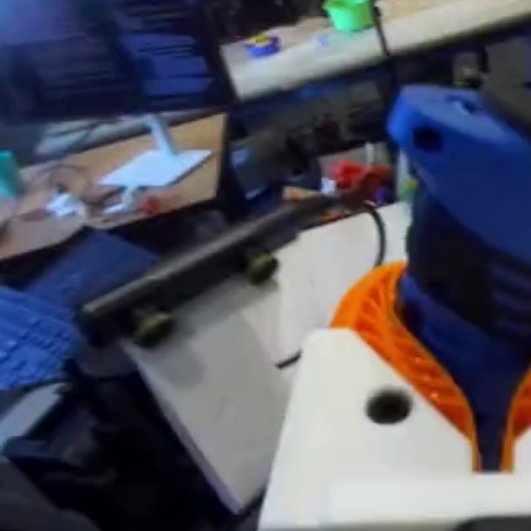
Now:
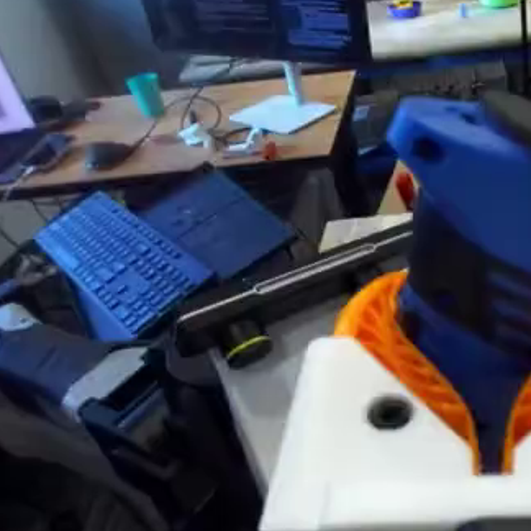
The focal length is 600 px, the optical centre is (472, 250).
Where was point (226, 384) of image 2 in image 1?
[142, 366]
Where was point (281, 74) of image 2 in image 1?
[146, 130]
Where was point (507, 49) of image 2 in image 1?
[372, 69]
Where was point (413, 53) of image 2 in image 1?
[281, 86]
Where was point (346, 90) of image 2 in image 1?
[219, 134]
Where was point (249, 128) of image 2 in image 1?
[124, 188]
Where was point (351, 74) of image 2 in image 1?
[221, 117]
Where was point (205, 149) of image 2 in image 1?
[80, 217]
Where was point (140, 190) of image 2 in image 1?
[17, 272]
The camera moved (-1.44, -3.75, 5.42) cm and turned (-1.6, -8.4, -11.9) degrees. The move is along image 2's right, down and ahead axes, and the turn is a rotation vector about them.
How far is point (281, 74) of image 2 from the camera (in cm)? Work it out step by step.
Match in image 1: (146, 130)
Lens distortion: small
Corrected for the turn = (146, 130) rotated by (1.6, 8.4, 11.9) degrees = (281, 68)
Disparity in y = 68 - 74 = -6 px, too small to triangulate
Depth by eye: about 194.6 cm
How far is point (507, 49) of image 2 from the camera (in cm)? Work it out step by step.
Match in image 1: (372, 69)
Lens distortion: small
Corrected for the turn = (372, 69) rotated by (1.6, 8.4, 11.9) degrees = (501, 45)
Disparity in x = 501 - 507 = -6 px, too small to triangulate
Depth by eye: about 199.8 cm
